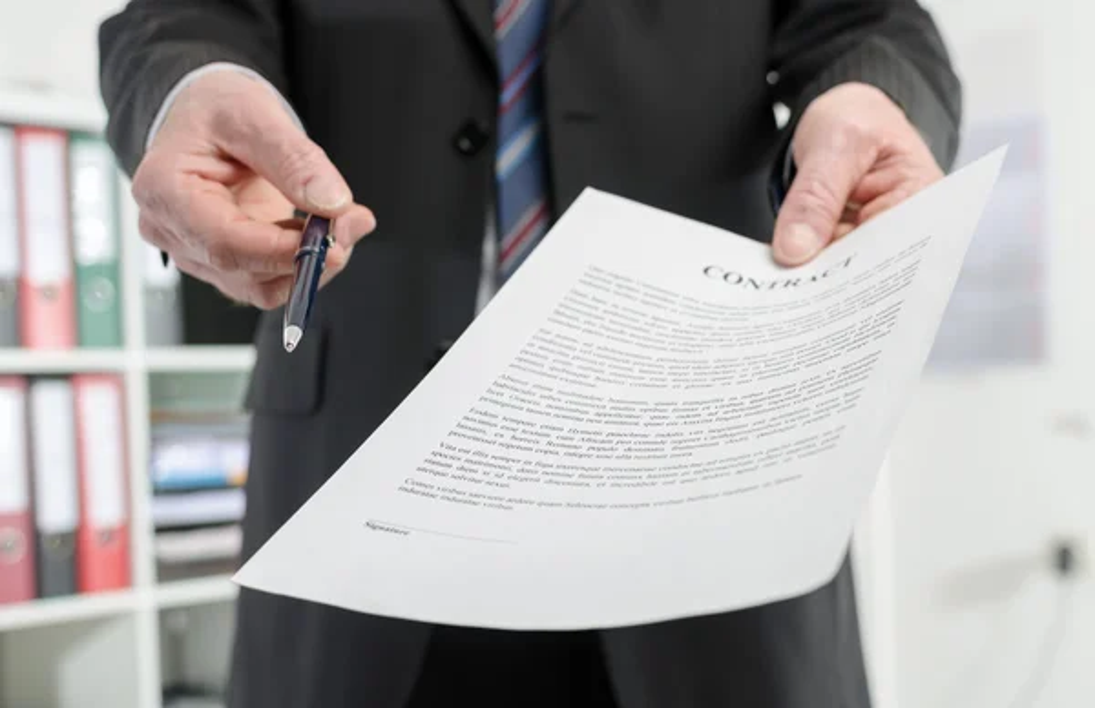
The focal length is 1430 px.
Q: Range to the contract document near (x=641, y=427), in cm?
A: 50.0 centimetres.
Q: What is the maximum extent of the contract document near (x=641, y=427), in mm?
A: 310 millimetres.
